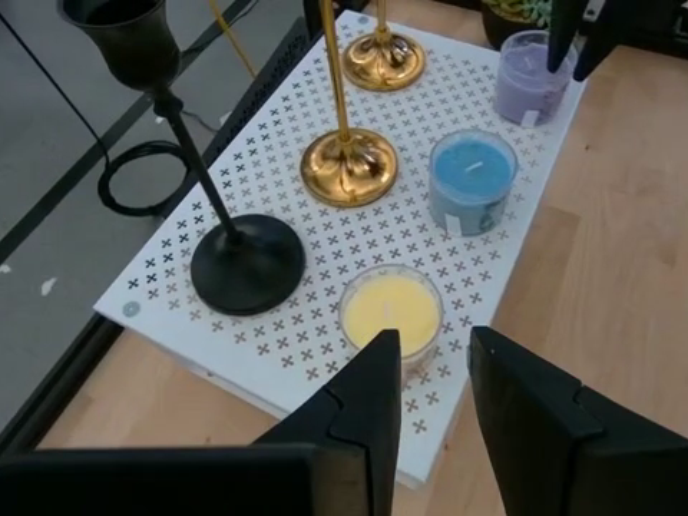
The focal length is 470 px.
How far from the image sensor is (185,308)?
283 millimetres

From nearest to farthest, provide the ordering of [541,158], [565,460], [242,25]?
1. [565,460]
2. [541,158]
3. [242,25]

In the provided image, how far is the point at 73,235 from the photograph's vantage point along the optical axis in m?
1.570

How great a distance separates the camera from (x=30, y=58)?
2.037 metres

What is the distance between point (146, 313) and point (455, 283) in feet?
0.600

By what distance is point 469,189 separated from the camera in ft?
0.847

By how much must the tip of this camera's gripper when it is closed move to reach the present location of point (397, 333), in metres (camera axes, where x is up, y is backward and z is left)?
(0.004, 0.007, 0.009)

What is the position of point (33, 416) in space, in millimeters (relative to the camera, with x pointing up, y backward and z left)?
(-126, -388, 245)

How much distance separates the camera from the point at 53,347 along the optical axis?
138.2 centimetres

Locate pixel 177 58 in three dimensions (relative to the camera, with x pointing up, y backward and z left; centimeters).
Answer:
(7.0, -16.8, 5.8)

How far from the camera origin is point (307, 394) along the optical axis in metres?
0.249

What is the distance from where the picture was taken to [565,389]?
0.070 metres

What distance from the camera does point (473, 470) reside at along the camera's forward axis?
13.50 inches

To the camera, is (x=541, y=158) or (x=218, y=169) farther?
(x=218, y=169)

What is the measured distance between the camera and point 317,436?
6.0 centimetres

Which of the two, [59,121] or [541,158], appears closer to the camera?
[541,158]

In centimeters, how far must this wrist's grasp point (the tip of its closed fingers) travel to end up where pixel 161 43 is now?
13.3

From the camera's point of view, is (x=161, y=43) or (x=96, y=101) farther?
(x=96, y=101)

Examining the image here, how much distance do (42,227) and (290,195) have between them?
62.72 inches

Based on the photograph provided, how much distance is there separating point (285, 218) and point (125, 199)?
4.771 feet

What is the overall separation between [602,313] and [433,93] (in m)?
0.240

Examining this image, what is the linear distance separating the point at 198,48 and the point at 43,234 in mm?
988

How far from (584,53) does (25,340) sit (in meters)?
1.585

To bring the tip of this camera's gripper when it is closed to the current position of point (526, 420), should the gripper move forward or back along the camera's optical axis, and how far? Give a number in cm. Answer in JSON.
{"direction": "back", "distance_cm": 3.8}

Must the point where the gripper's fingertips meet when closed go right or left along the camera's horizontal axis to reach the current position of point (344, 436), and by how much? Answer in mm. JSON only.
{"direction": "left", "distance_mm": 20}

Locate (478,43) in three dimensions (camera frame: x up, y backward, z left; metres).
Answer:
(0.275, -0.581, -0.172)

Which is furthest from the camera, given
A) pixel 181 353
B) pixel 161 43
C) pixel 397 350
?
pixel 181 353
